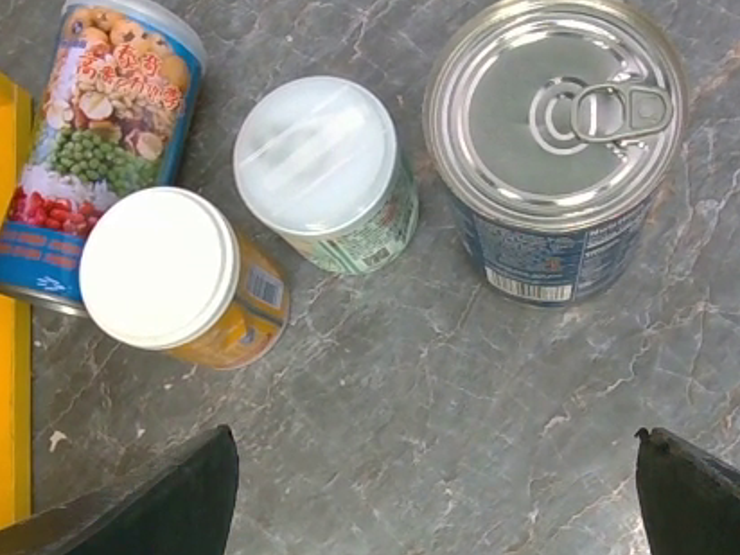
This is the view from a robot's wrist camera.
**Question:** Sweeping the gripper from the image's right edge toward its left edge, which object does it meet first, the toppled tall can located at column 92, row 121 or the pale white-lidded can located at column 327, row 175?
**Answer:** The pale white-lidded can

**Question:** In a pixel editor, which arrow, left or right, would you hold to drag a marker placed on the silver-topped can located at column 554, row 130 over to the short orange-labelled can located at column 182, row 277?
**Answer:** Left

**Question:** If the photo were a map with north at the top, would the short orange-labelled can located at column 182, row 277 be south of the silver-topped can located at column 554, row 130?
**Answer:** Yes

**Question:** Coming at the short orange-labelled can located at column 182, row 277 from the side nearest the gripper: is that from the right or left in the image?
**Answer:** Right

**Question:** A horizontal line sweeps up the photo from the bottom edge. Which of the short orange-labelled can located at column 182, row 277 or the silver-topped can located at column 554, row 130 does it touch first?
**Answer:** The short orange-labelled can

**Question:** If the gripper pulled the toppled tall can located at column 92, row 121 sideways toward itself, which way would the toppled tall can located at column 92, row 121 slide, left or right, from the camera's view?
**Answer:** Right

